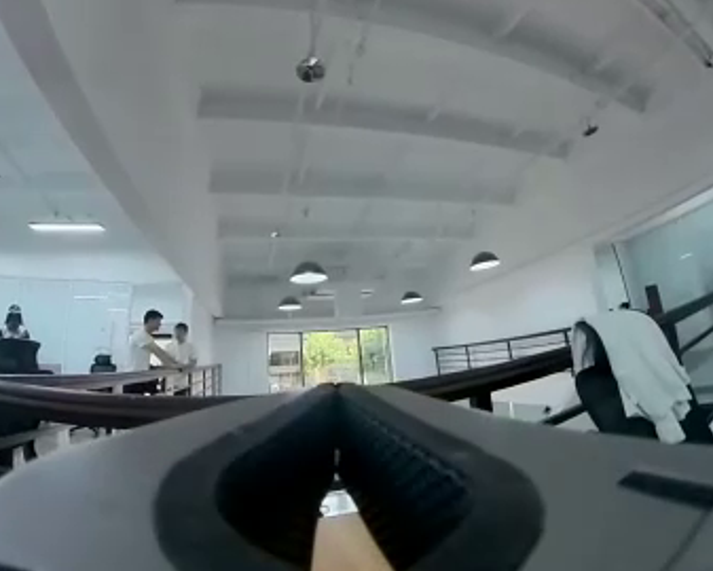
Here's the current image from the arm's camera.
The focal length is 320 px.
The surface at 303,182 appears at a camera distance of 4.6 m.
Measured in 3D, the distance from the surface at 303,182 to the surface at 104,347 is 4.1 m.
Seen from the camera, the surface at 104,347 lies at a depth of 4.1 m.
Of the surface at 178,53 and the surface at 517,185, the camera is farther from the surface at 517,185.
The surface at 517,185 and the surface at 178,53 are 5.9 m apart.
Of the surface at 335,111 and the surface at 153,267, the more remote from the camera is the surface at 153,267.
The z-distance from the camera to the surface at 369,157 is 4.3 m.
